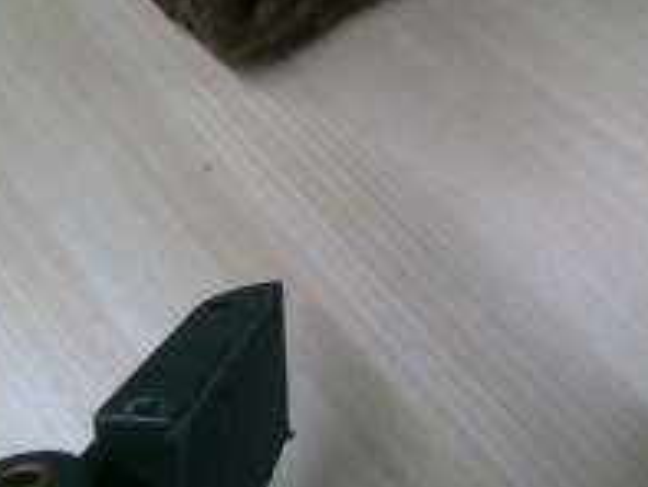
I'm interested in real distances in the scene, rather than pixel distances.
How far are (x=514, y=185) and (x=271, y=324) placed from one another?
66 mm

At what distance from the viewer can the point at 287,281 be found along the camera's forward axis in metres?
0.129

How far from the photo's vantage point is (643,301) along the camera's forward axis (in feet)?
0.386

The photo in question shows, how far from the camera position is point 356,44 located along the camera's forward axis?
155 millimetres

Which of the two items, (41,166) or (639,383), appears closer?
(639,383)

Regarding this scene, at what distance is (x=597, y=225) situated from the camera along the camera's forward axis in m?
0.126

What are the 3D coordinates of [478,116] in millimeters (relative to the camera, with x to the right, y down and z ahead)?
(31, -25, 141)

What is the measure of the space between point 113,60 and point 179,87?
17 mm

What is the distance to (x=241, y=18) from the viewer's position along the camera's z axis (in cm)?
14.3

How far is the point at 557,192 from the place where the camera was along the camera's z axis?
0.428 ft

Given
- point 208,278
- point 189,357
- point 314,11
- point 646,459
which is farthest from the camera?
point 314,11

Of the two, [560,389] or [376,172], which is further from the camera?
[376,172]

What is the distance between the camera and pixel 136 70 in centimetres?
15.8

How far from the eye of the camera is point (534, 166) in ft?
0.440

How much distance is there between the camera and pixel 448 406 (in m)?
0.114

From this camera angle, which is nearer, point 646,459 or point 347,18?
point 646,459

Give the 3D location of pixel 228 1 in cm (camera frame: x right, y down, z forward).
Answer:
(-1.7, -4.5, 14.0)

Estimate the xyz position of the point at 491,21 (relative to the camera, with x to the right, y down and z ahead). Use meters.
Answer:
(0.037, -0.048, 0.153)

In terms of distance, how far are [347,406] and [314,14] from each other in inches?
3.25

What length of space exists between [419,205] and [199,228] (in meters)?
0.041

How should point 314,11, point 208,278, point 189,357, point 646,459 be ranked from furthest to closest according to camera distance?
point 314,11 → point 208,278 → point 646,459 → point 189,357

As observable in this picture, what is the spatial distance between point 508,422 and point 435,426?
12mm

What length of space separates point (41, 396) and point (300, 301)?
0.045 m
